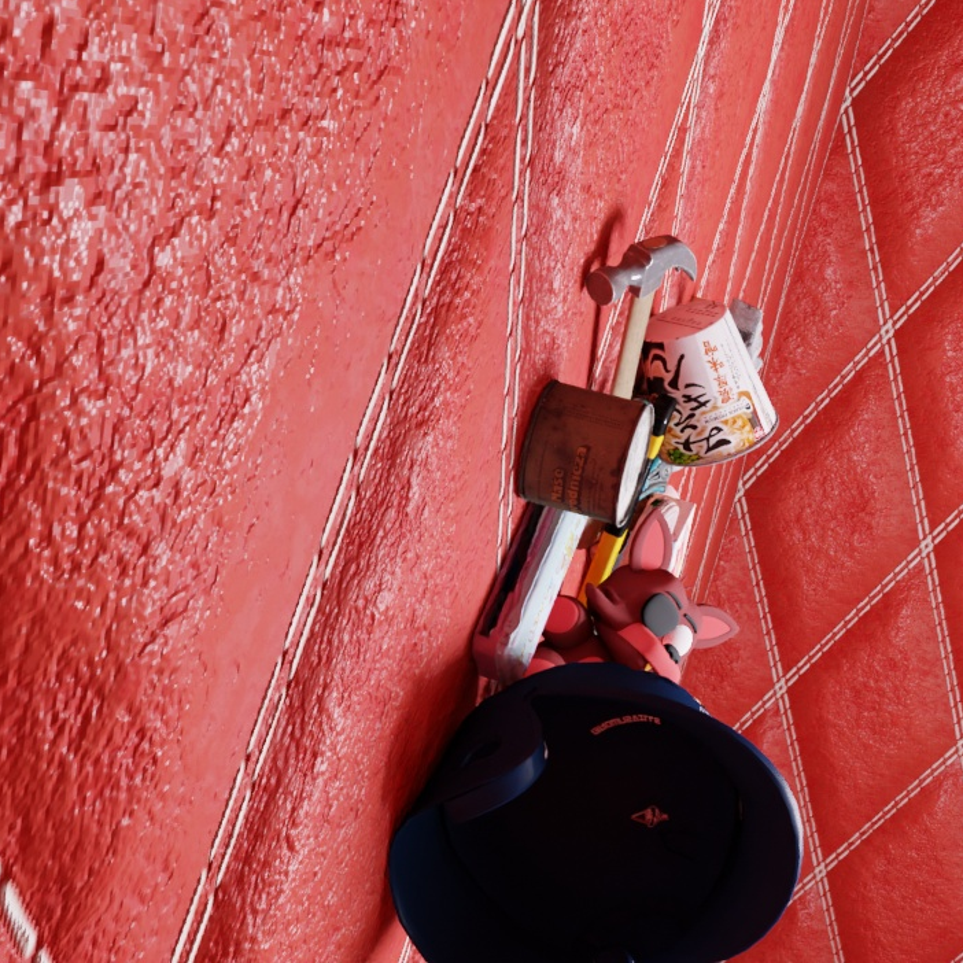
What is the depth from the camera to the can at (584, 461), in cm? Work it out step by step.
Edge pixels: (597, 391), (567, 511)
Actual size across the line of sight ~ 8.8 cm
Size in the image = sqrt((597 - 567)**2 + (511 - 391)**2) = 124 px
Focal length ~ 1260 px
Distance from the camera = focal length * actual size / size in the image = 1260 * 8.8 / 124 = 89.4 cm
